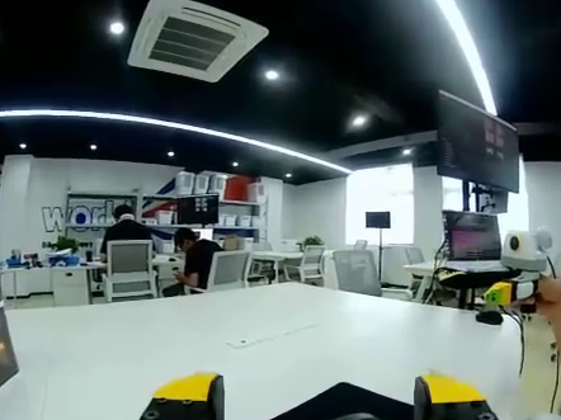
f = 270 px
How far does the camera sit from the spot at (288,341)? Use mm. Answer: 599 millimeters
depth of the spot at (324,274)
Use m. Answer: 4.058 meters
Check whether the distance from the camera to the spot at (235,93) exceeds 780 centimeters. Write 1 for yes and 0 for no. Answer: 0
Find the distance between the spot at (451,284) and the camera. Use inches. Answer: 13.1 inches
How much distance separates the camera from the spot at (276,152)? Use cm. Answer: 571.6 centimeters
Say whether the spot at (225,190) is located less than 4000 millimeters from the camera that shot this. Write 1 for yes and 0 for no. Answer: 0
